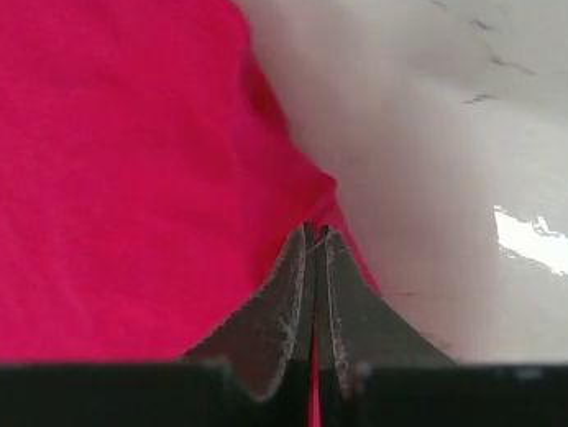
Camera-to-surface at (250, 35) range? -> 21.1 centimeters.
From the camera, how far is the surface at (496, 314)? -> 20.8 centimeters.
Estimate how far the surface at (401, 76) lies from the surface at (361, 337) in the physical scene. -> 12.5 centimeters.
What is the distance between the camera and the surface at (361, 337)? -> 8.6 centimeters.
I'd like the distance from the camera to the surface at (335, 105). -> 20.7 centimeters.
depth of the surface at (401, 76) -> 19.3 centimeters.
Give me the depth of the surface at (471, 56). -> 18.0 centimeters.
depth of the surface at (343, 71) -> 20.1 centimeters.
